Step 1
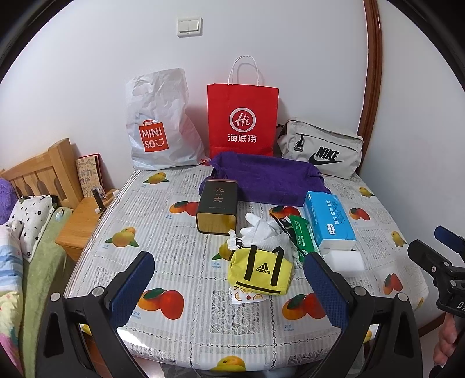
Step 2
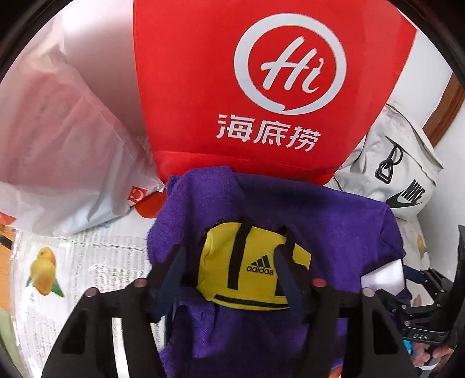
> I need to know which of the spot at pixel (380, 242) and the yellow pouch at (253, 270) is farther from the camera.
spot at pixel (380, 242)
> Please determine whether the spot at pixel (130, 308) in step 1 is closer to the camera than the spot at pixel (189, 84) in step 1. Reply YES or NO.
YES
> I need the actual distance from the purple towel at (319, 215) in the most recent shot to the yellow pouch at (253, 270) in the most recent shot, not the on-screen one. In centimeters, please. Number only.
12.6
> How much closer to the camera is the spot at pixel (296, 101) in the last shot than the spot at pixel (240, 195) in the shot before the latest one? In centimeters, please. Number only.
33.8
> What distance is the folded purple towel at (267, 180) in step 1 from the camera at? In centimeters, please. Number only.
53.2
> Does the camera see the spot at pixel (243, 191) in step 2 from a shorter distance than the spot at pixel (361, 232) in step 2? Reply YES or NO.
YES
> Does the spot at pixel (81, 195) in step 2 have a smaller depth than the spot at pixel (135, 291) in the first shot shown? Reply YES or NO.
NO
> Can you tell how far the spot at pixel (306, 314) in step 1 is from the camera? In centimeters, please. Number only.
23.5
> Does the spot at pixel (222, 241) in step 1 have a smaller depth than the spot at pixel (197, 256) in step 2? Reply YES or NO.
NO
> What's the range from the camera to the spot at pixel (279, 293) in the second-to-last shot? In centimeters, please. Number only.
26.2
